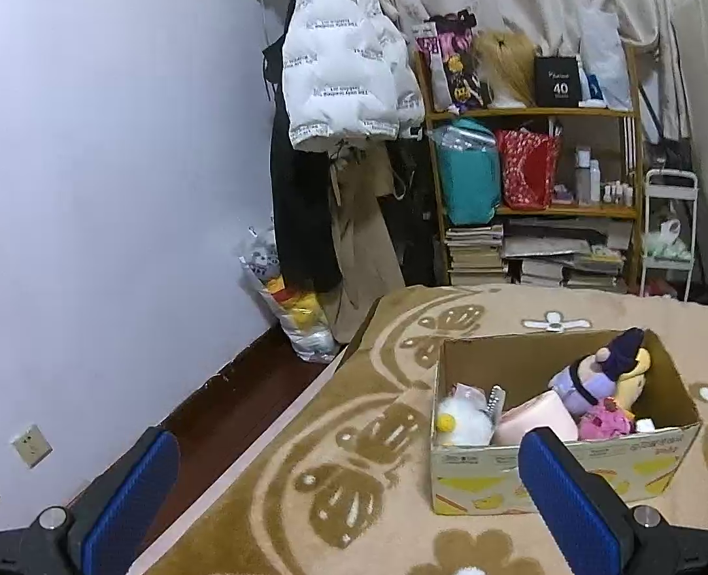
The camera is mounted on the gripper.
Between the spot at pixel (491,574) and the wall at (28,149), the nearer to the camera turns out to be the spot at pixel (491,574).
The depth of the white fluffy toy at (463,420) is 0.316 m.
The white cart at (669,234) appears at a camera distance of 1.003 m.
Seen from the camera, the cardboard box at (484,476) lies at a depth of 0.293 m.
Depth-wise, of the purple doll at (597,381) and the spot at pixel (242,521), the nearer is the purple doll at (597,381).
The range from the camera to the tan flowered blanket at (355,574) is 0.286 m.
Measured from the camera, the farther of the spot at pixel (444,394) and the cluttered shelf at (538,162) is the cluttered shelf at (538,162).
